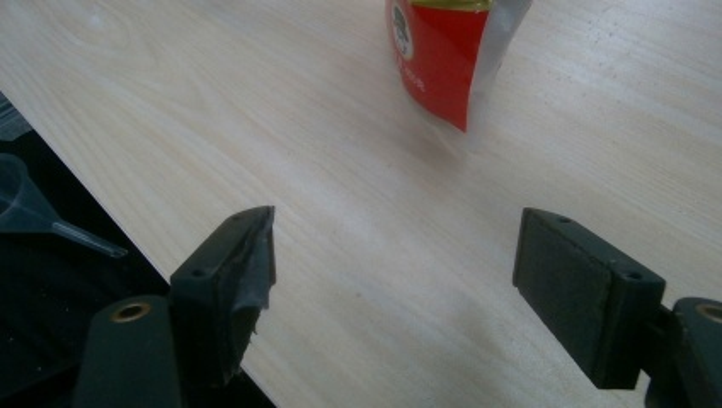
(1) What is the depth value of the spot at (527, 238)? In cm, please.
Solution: Around 9.5 cm
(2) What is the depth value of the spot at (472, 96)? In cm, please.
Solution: Around 13.5 cm
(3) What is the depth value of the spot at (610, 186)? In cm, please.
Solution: Around 15.3 cm
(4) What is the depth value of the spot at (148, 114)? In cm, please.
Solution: Around 18.8 cm
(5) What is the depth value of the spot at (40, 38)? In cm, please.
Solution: Around 22.6 cm
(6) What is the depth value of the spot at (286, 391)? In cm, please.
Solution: Around 12.1 cm
